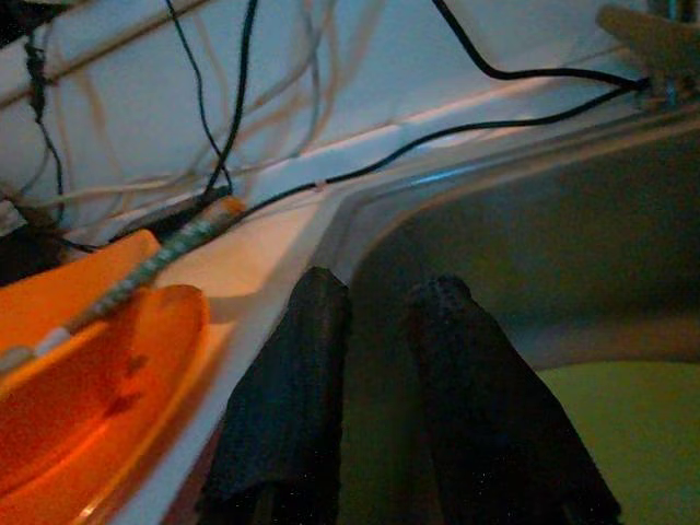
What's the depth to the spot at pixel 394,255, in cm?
It's about 30.1 cm away.
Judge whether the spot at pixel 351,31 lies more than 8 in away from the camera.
yes
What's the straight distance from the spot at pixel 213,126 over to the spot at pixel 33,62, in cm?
Best guess: 18.0 cm.
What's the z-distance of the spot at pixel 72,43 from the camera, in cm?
I'd say 41.6 cm.
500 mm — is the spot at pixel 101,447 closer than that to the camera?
yes
